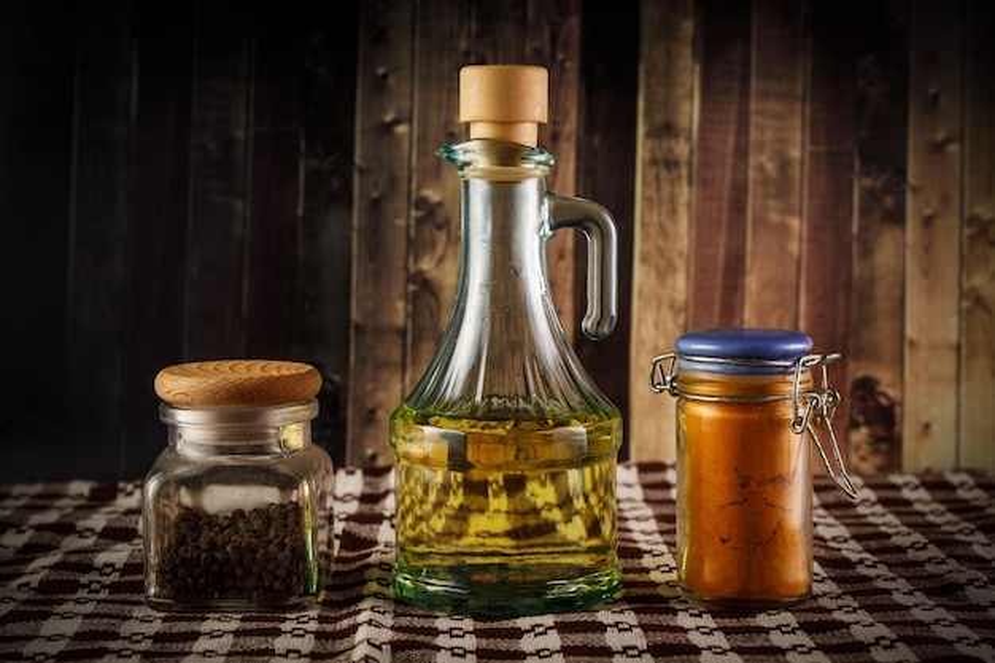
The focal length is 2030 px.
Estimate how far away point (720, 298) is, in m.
1.15
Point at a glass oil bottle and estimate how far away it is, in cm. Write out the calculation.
Position in the image: (511, 390)
Edge pixels: (506, 614), (515, 65)
Size in pixels = sqrt((515 - 506)^2 + (614 - 65)^2) = 549 px
True size: about 20.7 cm
Distance = focal length * true size / size in pixels = 2030 * 20.7 / 549 = 76.5 cm
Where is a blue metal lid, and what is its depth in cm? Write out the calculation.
Position in the image: (741, 350)
Edge pixels: (677, 352), (811, 348)
Size in pixels = sqrt((811 - 677)^2 + (352 - 348)^2) = 134 px
True size: about 5.0 cm
Distance = focal length * true size / size in pixels = 2030 * 5.0 / 134 = 75.7 cm
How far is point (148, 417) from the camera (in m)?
1.13
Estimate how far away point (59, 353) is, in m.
1.12
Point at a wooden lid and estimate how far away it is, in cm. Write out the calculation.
Position in the image: (237, 383)
Edge pixels: (156, 385), (320, 380)
Size in pixels = sqrt((320 - 156)^2 + (385 - 380)^2) = 164 px
True size: about 6.1 cm
Distance = focal length * true size / size in pixels = 2030 * 6.1 / 164 = 75.5 cm
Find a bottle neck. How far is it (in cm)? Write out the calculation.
Position in the image: (506, 310)
Edge pixels: (499, 167), (506, 415)
Size in pixels = sqrt((506 - 499)^2 + (415 - 167)^2) = 248 px
True size: about 9.4 cm
Distance = focal length * true size / size in pixels = 2030 * 9.4 / 248 = 76.9 cm
